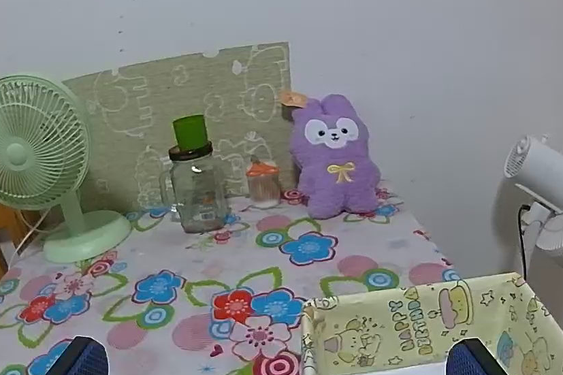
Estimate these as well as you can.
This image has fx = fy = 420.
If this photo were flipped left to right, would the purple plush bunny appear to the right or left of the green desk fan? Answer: left
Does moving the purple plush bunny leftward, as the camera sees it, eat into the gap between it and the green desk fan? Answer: yes
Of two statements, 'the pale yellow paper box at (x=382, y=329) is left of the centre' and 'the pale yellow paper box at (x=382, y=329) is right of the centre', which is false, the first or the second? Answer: the first
